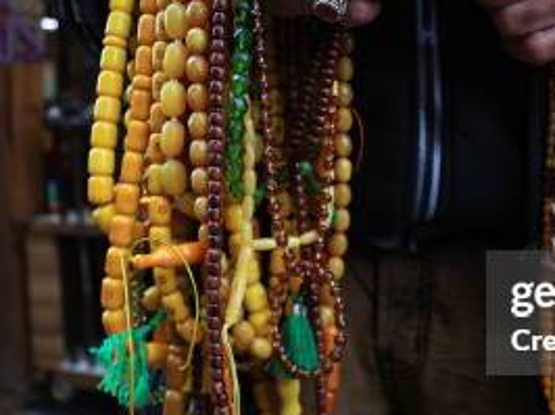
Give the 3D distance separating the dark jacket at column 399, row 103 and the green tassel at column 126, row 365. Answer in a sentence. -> The dark jacket at column 399, row 103 and the green tassel at column 126, row 365 are 20.1 cm apart.
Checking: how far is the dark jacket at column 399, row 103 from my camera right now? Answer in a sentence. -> Seen from the camera, the dark jacket at column 399, row 103 lies at a depth of 46.7 cm.
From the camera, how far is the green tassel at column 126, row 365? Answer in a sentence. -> The picture puts the green tassel at column 126, row 365 at a depth of 41.4 cm.
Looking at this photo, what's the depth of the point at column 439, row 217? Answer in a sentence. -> The camera sees the point at column 439, row 217 at a depth of 47.8 cm.
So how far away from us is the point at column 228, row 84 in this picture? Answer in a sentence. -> The picture puts the point at column 228, row 84 at a depth of 40.6 cm.
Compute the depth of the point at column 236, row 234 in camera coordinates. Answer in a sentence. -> Seen from the camera, the point at column 236, row 234 lies at a depth of 42.2 cm.
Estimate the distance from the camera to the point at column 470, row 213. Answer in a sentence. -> Looking through the camera, the point at column 470, row 213 is about 47.6 cm away.
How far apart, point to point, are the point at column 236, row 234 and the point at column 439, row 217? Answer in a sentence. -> The estimated distance from the point at column 439, row 217 to the point at column 236, row 234 is 12.2 cm.
